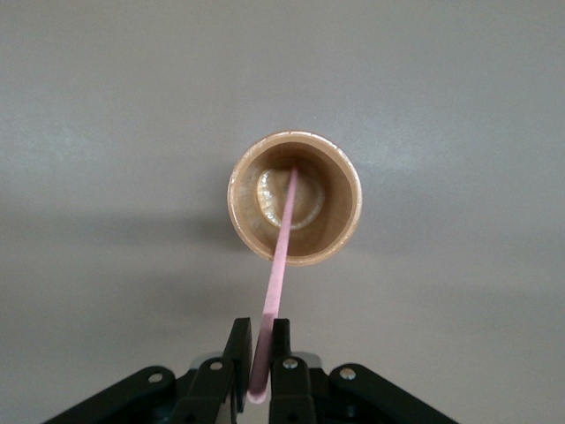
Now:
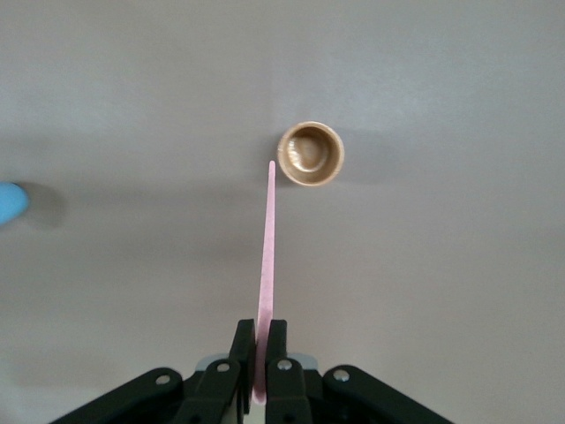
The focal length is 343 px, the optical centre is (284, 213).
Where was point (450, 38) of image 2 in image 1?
[526, 33]
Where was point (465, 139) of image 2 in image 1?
[544, 192]
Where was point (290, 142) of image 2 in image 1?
[262, 175]
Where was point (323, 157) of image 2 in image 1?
[315, 207]
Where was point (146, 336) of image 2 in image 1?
out of view
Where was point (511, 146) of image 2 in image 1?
out of view
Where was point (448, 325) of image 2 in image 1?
out of view
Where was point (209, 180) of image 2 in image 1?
[121, 230]
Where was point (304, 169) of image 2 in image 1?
[279, 222]
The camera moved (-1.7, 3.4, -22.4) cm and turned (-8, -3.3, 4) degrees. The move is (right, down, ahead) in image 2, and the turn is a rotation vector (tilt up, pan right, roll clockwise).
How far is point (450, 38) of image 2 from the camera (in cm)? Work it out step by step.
Match in image 1: (526, 33)
Lens distortion: small
With the camera's turn undone = (526, 33) rotated by (8, 3.3, -4) degrees = (566, -64)
Shift in x = 566 - 450 = 116 px
Pixels from centre = 566 - 284 = 282 px
Depth = (focal length * move right - pixels from centre * move ahead) / shift = (343 * (-1.7) - 282 * (-22.4)) / 116 = (-583.1 - (-6316.8)) / 116 = 5733.7 / 116 = 49.4 cm
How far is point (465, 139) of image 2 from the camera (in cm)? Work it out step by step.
Match in image 1: (544, 192)
Lens distortion: small
With the camera's turn undone = (544, 192) rotated by (8, 3.3, -4) degrees = (579, 121)
Shift in x = 579 - 465 = 114 px
Pixels from centre = 579 - 284 = 295 px
Depth = (focal length * move right - pixels from centre * move ahead) / shift = (343 * (-1.7) - 295 * (-22.4)) / 114 = (-583.1 - (-6608)) / 114 = 6024.9 / 114 = 52.8 cm
